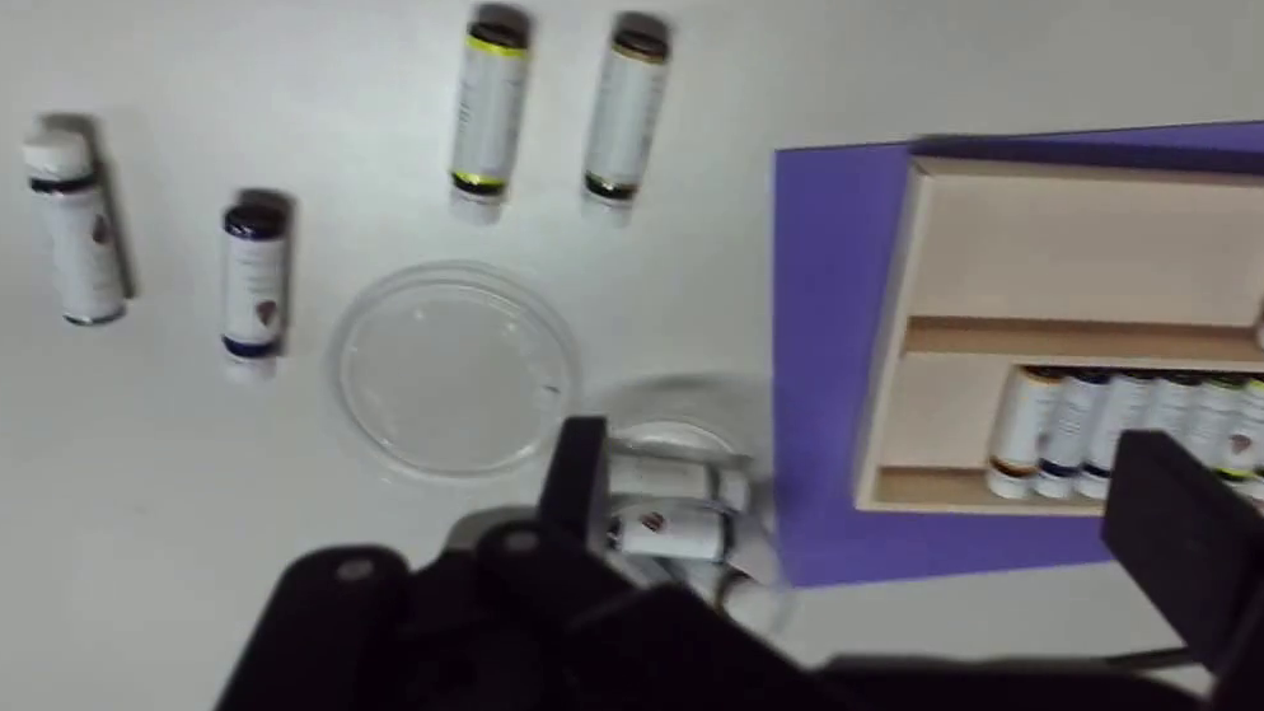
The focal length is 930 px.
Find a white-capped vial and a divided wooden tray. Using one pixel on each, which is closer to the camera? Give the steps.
White-capped vial: pixel (82, 241), depth ≈ 37.7 cm
Divided wooden tray: pixel (1101, 252), depth ≈ 44.7 cm
Depths: 37.7 < 44.7
Answer: white-capped vial
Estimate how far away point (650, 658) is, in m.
0.087
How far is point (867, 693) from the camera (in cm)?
8.7
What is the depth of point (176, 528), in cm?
48.1
